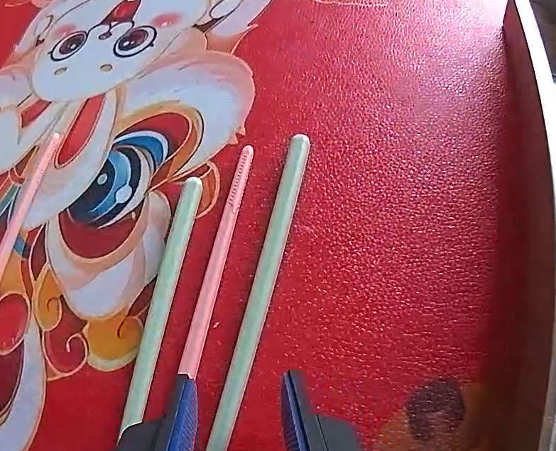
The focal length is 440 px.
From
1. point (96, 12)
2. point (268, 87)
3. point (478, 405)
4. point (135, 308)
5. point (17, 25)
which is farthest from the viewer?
point (17, 25)

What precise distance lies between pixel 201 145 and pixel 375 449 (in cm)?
14.0

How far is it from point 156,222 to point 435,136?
0.400 ft

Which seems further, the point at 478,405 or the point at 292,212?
the point at 292,212

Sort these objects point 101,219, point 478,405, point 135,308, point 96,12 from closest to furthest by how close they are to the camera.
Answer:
point 478,405, point 135,308, point 101,219, point 96,12

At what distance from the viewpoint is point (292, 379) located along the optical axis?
0.361 ft

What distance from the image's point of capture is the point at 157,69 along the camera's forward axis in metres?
0.22

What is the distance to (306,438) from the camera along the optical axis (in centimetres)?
8.6

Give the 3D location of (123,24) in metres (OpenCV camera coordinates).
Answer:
(-0.094, -0.132, 0.248)

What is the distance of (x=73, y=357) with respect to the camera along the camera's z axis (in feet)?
0.49

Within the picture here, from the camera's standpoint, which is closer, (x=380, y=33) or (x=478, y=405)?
(x=478, y=405)

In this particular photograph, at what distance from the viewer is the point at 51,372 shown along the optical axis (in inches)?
5.83

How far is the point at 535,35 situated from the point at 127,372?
8.25 inches

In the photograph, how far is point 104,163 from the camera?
193 millimetres

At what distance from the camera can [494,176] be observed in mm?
165

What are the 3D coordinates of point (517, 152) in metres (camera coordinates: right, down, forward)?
(0.104, -0.035, 0.169)

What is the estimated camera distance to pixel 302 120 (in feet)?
0.62

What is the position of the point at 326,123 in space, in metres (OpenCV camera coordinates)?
(0.021, -0.044, 0.186)

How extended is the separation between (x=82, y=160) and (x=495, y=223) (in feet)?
0.60

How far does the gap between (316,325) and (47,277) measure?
0.375 ft

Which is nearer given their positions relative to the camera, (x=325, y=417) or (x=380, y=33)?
(x=325, y=417)

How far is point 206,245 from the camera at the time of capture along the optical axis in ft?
0.54

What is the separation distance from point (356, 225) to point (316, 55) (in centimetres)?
9.7
